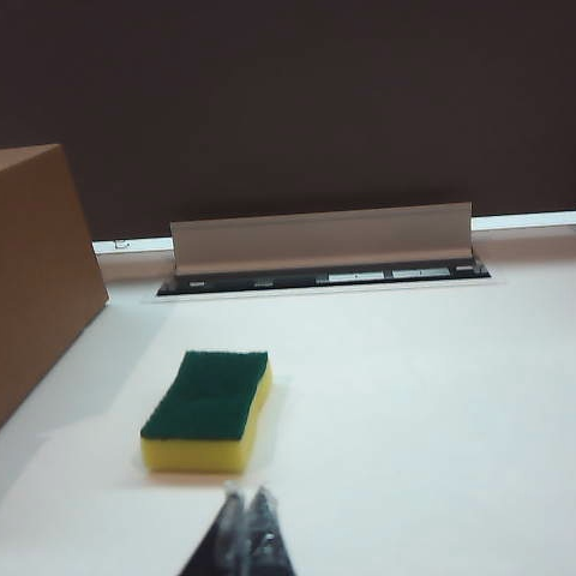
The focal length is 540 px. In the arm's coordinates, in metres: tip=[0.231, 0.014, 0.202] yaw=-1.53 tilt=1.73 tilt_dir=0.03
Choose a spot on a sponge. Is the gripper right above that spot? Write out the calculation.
Sponge: pixel (201, 429)
Going straight down, the gripper lands: below the image
Offset right in the image ≈ -0.074 m
Offset up in the image ≈ 0.225 m
Image right, in the arm's axes = (cos(yaw), sin(yaw)) = (cos(-1.53), sin(-1.53)) = (0.041, -0.999)
Image up, in the arm's axes = (-sin(yaw), cos(yaw)) = (0.999, 0.041)
Move = offset right × image right + offset up × image up = -0.074 × (0.041, -0.999) + 0.225 × (0.999, 0.041) = (0.222, 0.083) m
Target = tip + move = (0.231, 0.014) + (0.222, 0.083) = (0.453, 0.097) m
Length of the move = √(0.222² + 0.083²) = 0.237 m
Lined up (within 0.02 m)? 0.237 ≥ 0.02, so no
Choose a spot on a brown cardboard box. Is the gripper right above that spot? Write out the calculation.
Brown cardboard box: pixel (9, 287)
Going straight down, the gripper lands: below the image
Offset right in the image ≈ -0.240 m
Offset up in the image ≈ 0.331 m
Image right, in the arm's axes = (cos(yaw), sin(yaw)) = (cos(-1.53), sin(-1.53)) = (0.041, -0.999)
Image up, in the arm's axes = (-sin(yaw), cos(yaw)) = (0.999, 0.041)
Move = offset right × image right + offset up × image up = -0.240 × (0.041, -0.999) + 0.331 × (0.999, 0.041) = (0.321, 0.253) m
Target = tip + move = (0.231, 0.014) + (0.321, 0.253) = (0.552, 0.267) m
Length of the move = √(0.321² + 0.253²) = 0.409 m
Lined up (within 0.02 m)? 0.409 ≥ 0.02, so no
